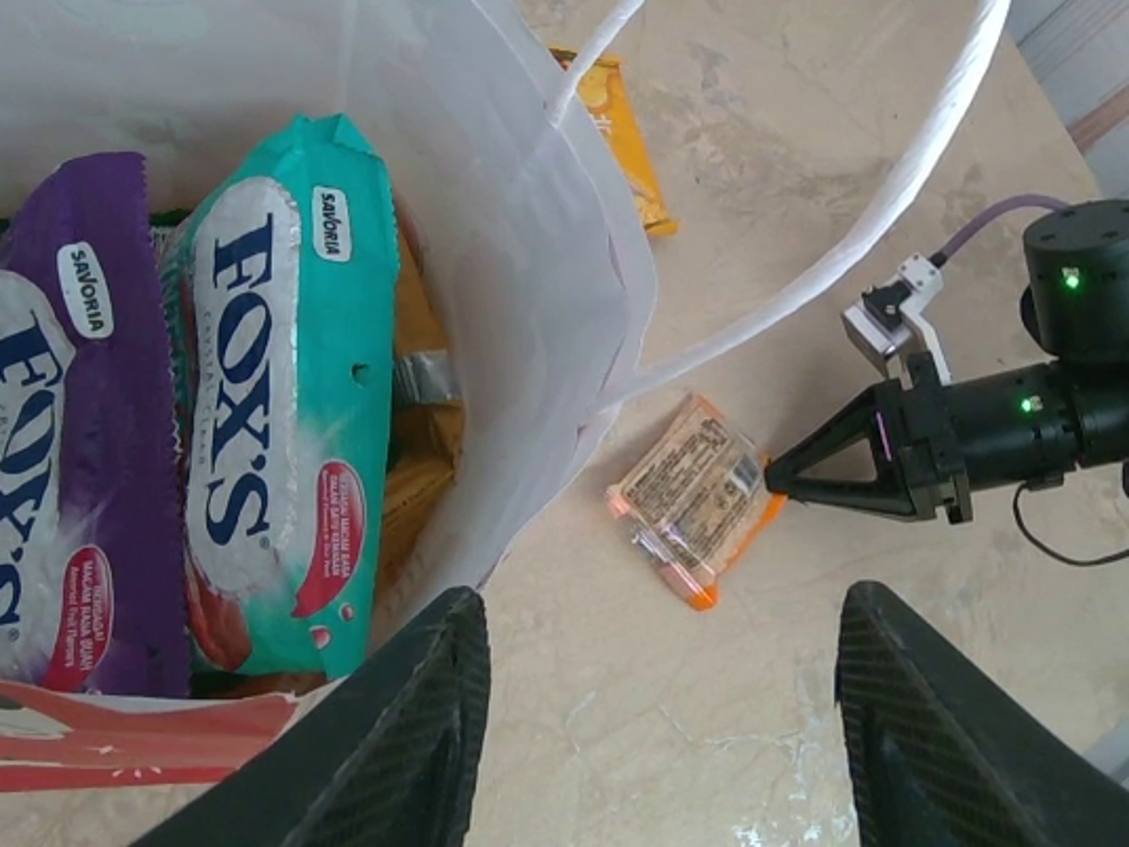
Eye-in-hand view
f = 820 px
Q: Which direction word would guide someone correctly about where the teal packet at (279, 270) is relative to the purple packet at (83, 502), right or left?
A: right
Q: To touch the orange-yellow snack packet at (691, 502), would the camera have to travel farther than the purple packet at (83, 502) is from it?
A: yes
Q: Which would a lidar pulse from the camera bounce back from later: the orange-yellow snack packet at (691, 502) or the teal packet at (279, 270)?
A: the orange-yellow snack packet
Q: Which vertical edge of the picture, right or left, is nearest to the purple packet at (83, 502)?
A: left
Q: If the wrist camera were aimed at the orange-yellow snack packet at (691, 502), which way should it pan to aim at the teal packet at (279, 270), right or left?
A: left
